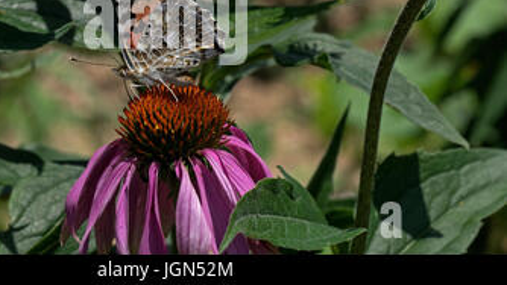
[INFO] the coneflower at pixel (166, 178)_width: 2.3 inches
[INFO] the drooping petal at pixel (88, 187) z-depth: 14.5 inches
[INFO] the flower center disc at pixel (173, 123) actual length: 1.2 inches
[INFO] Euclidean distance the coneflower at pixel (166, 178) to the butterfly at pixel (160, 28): 1.8 inches
